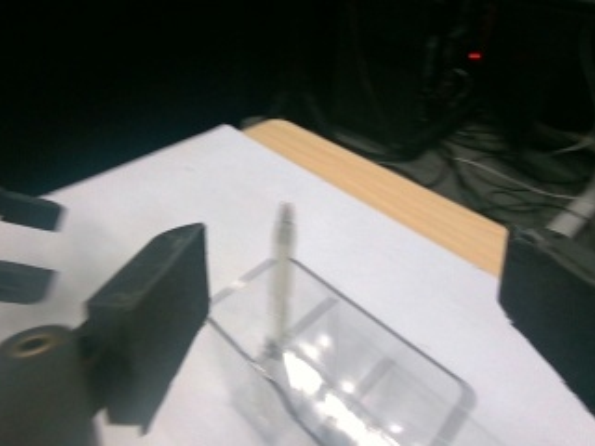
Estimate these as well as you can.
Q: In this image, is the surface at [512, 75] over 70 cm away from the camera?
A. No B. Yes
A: B
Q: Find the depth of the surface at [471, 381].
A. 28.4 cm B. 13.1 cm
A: A
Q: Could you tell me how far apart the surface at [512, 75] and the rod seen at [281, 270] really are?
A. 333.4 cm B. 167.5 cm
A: B
